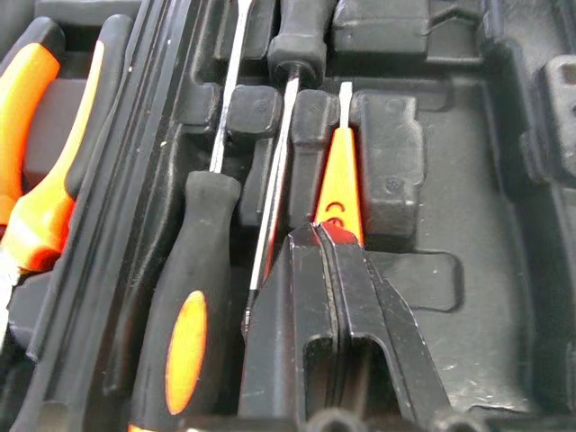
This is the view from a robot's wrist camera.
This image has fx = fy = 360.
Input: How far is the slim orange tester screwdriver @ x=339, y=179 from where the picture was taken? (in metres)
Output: 0.113 metres from the camera.
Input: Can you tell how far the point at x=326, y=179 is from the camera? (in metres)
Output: 0.115 metres from the camera.
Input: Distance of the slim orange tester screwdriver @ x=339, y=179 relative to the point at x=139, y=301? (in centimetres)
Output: 7.2 centimetres
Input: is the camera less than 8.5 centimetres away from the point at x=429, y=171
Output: No
